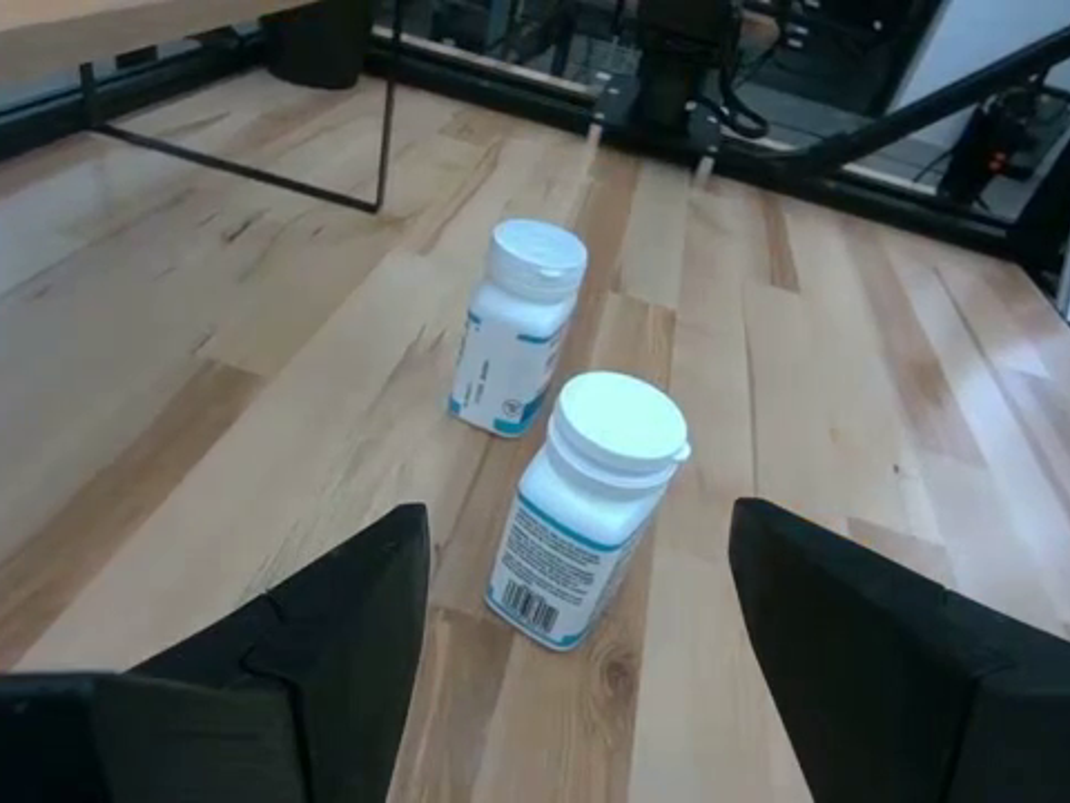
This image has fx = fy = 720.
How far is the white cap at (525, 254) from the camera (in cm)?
27.6
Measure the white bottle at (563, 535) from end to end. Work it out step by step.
Real size ≈ 9.1 cm
Edges: (515, 626), (645, 385)
Size in the image = √((645 - 515)² + (626 - 385)²) = 274 px
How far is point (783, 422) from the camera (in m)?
0.38
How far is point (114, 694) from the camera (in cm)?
3.6
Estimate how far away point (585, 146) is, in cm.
67.0
